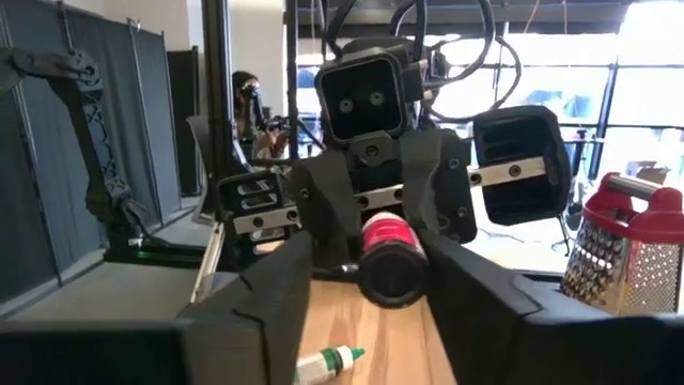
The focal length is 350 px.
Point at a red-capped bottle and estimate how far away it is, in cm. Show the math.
Location: (392, 262)
Opposite edges: (360, 257), (428, 263)
Size in pixels = sqrt((428 - 360)^2 + (263 - 257)^2) = 68 px
True size: about 1.8 cm
Depth = focal length * true size / size in pixels = 350 * 1.8 / 68 = 9.3 cm
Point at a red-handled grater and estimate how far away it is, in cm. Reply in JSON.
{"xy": [623, 273], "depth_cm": 44.6}
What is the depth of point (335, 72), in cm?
19.4
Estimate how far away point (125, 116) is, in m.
2.859
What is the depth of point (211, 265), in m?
0.626
